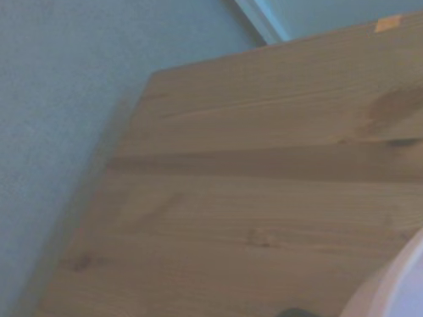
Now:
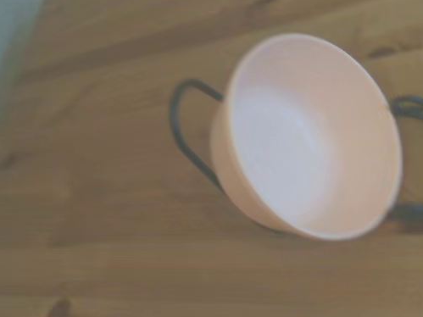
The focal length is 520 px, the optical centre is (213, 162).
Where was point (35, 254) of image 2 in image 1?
out of view
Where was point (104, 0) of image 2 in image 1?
[211, 98]
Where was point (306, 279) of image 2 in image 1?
out of view
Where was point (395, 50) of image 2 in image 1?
out of view
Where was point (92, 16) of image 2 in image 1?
[195, 114]
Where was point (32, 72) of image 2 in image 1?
[124, 163]
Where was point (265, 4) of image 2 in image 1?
[400, 148]
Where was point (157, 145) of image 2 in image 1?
[242, 299]
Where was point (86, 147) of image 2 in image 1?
[163, 274]
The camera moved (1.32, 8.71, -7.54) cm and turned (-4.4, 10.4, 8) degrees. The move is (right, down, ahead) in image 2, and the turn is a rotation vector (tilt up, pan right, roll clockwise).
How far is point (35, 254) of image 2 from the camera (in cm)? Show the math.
Match in image 1: out of view, so can't triangulate
Estimated depth ≈ 49.1 cm
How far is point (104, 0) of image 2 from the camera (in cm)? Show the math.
Match in image 1: (211, 98)
Lens distortion: small
Corrected for the turn = (211, 98) rotated by (4.4, -10.4, -8) degrees = (103, 63)
Disparity in y = 63 − 0 = 63 px
Pixels from centre = 63 − 162 = -99 px
Depth = (focal length × move down − pixels from centre × move ahead) ÷ disparity = (520 × 8.71 − (-99) × (-7.54)) ÷ 63 = (4529.2 − 746.46) ÷ 63 = 3782.74 ÷ 63 = 60.0 cm
